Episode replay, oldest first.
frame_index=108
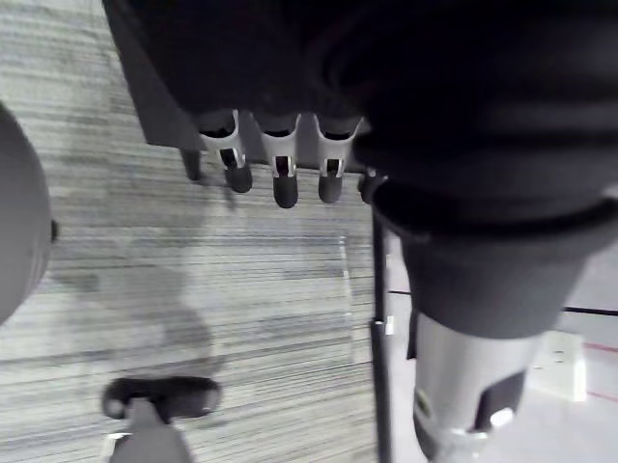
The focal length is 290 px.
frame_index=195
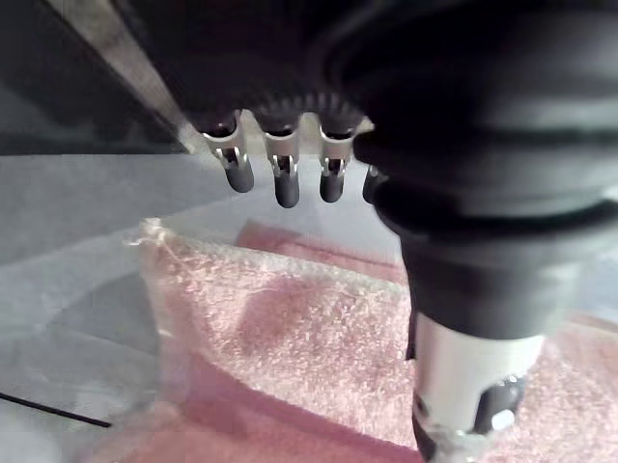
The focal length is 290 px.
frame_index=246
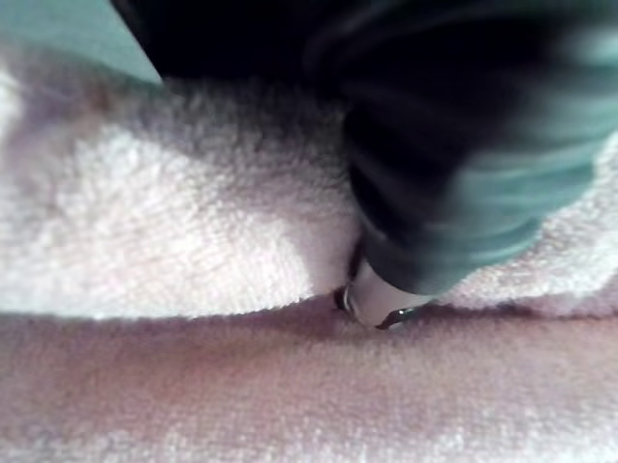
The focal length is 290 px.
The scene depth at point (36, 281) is 3.5 inches.
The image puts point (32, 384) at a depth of 3.4 inches.
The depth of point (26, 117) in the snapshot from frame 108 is 18.0 inches.
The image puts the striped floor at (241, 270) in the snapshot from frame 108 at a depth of 22.8 inches.
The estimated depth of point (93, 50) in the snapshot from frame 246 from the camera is 3.0 inches.
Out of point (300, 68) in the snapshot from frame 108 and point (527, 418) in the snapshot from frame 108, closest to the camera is point (300, 68) in the snapshot from frame 108.
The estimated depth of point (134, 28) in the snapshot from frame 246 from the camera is 3.0 inches.
